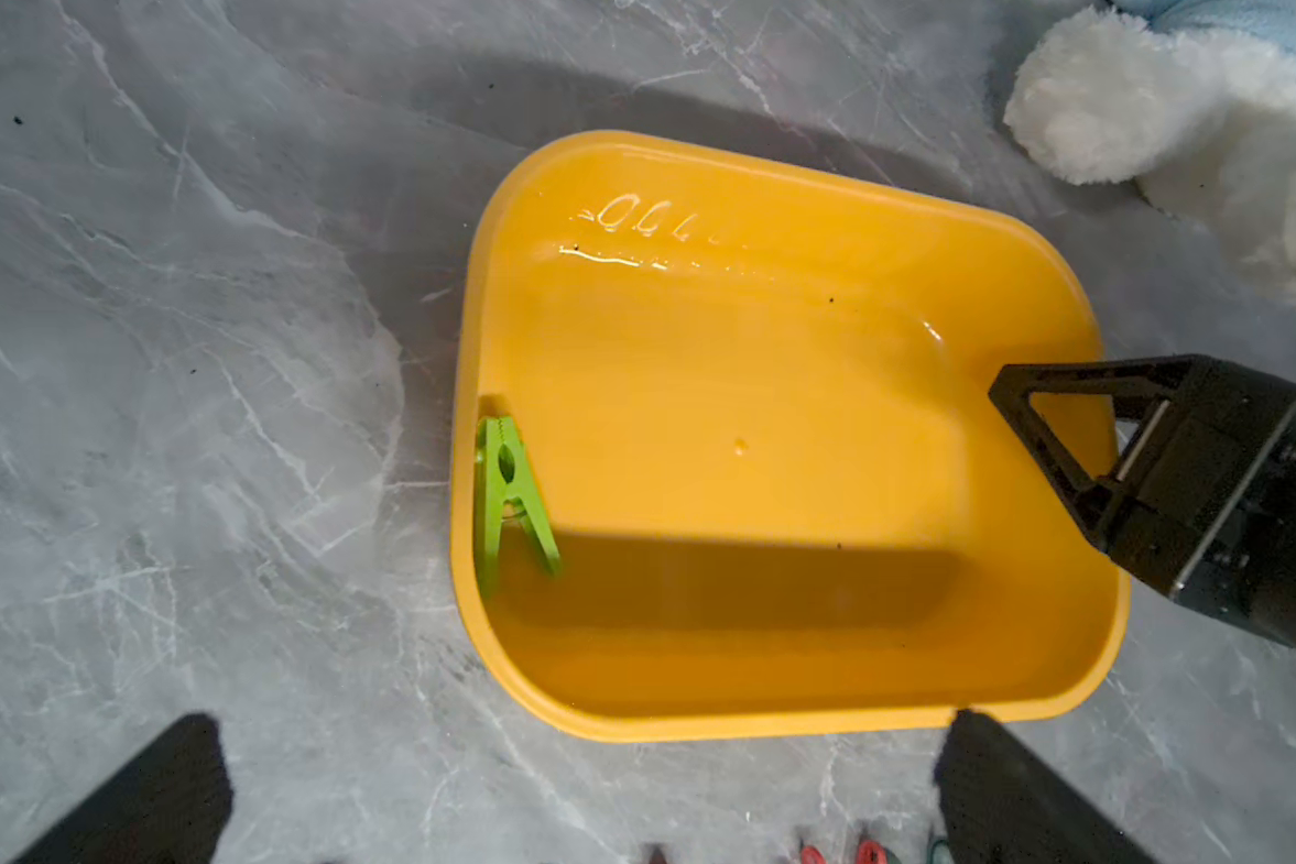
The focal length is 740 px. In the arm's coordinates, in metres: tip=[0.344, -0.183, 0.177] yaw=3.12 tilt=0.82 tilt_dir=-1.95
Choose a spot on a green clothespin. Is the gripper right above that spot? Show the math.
Green clothespin: at (503, 463)
Going straight down, the gripper lands at: (423, 635)
Gap right in the image ≈ 0.019 m
Gap up in the image ≈ 0.051 m
Image right, in the arm's axes = (cos(yaw), sin(yaw)) = (cos(3.12), sin(3.12)) = (-1.000, 0.022)
Image up, in the arm's axes = (-sin(yaw), cos(yaw)) = (-0.022, -1.000)
Move = gap right × image right + gap up × image up = 0.019 × (-1.000, 0.022) + 0.051 × (-0.022, -1.000) = (-0.020, -0.051) m
Target = tip + move = (0.344, -0.183) + (-0.020, -0.051) = (0.324, -0.234) m
Distance to move = √((-0.020)² + (-0.051)²) = 0.055 m
Lined up (within 0.02 m)? 0.055 ≥ 0.02, so no
